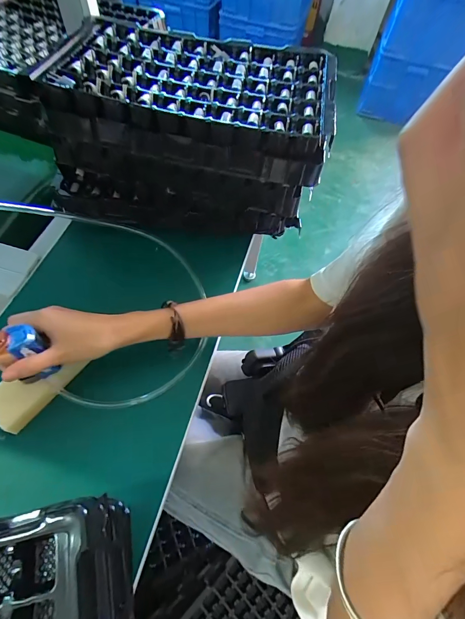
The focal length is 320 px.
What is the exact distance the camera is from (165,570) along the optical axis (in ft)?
2.535

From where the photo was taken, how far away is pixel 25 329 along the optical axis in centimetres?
32.4

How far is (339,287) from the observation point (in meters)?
0.353

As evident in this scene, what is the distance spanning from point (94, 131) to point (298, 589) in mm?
624

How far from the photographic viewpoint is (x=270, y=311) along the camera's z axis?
1.280ft

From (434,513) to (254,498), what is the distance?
357 millimetres

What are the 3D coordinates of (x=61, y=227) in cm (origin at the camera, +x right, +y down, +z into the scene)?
(-26.1, -12.6, 49.3)

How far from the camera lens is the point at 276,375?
460 millimetres

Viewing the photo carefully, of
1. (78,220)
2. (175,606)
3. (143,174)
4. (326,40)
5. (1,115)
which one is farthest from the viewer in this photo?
(326,40)

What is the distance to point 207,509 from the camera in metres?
0.428

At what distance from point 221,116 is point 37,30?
0.609 metres

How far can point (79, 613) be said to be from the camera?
215 millimetres

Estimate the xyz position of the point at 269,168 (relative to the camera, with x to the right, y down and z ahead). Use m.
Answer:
(0.044, -0.170, 0.390)

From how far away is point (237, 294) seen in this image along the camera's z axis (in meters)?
0.406

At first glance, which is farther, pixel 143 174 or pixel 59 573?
pixel 143 174

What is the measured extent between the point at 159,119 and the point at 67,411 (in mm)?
356

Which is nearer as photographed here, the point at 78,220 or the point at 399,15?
the point at 78,220

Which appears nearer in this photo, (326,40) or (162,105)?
(162,105)

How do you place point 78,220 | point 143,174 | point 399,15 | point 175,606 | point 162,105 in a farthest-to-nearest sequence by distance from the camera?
point 399,15 > point 175,606 > point 78,220 > point 143,174 > point 162,105

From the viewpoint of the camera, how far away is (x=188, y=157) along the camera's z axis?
394 mm

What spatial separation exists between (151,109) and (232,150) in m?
0.100

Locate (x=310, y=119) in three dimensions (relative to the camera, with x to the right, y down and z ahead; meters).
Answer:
(0.092, -0.224, 0.381)

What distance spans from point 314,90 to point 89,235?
383 millimetres
